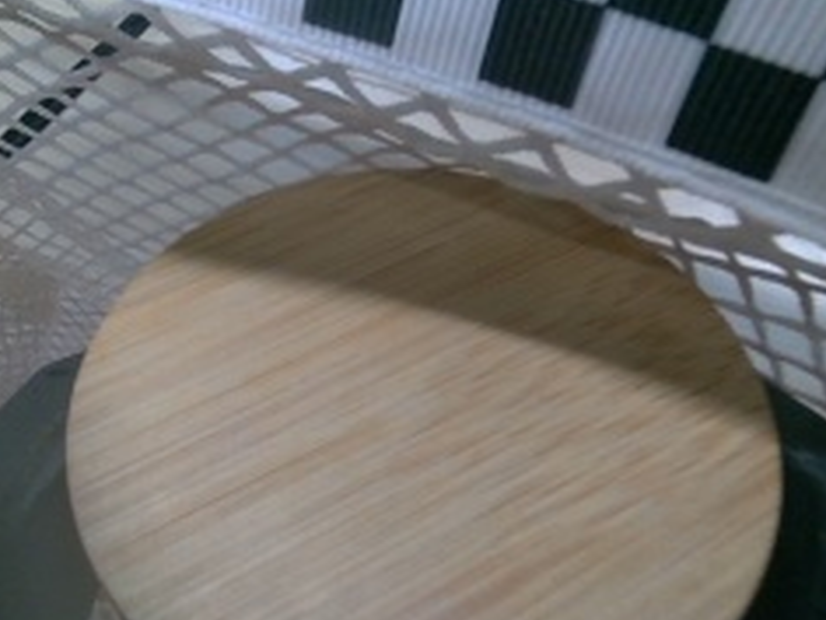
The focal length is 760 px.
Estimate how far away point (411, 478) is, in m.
0.061
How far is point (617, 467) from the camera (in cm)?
6.2
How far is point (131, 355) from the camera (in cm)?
6.6
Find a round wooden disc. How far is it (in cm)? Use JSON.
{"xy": [425, 467], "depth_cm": 6.2}
